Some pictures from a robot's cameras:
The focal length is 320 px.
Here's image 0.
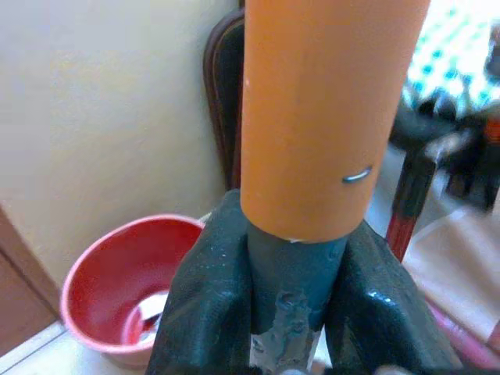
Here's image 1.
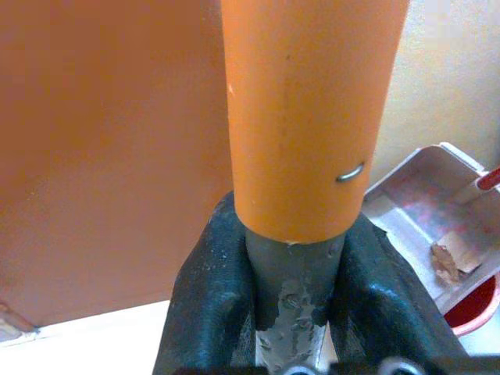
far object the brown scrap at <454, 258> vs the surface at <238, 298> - The brown scrap at <454, 258>
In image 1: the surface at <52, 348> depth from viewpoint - 89.2 centimeters
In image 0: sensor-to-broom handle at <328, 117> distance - 5.3 centimeters
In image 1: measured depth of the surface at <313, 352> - 8.4 centimeters
